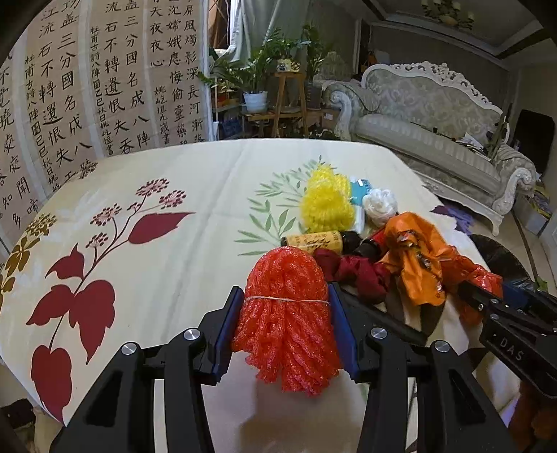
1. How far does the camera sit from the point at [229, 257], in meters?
0.200 m
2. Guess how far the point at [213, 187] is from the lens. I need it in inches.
11.6 in
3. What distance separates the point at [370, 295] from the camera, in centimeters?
14.7 cm
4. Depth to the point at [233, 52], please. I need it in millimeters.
1106 mm
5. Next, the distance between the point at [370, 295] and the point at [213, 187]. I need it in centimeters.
24.1 cm
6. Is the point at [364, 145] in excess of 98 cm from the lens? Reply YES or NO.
NO
